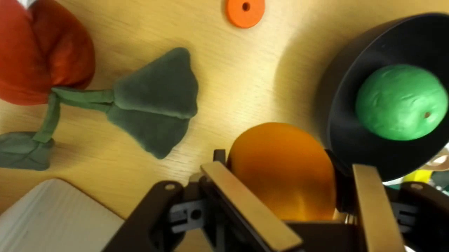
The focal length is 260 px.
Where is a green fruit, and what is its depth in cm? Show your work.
Location: (403, 103)
Edges: (392, 140), (411, 65)
Apparent size = √((411 - 392)² + (140 - 65)²) = 77 px
Physical size ≈ 7.5 cm
Depth = focal length × physical size / apparent size = 260 × 7.5 / 77 = 25.3 cm
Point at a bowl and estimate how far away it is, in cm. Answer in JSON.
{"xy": [375, 154], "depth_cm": 31.4}
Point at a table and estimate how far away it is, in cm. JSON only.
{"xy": [224, 77], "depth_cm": 26.4}
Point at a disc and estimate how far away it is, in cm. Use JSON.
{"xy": [245, 11], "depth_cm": 23.8}
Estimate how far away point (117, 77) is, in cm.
24.2
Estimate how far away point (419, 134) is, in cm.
25.1
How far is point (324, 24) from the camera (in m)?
0.265
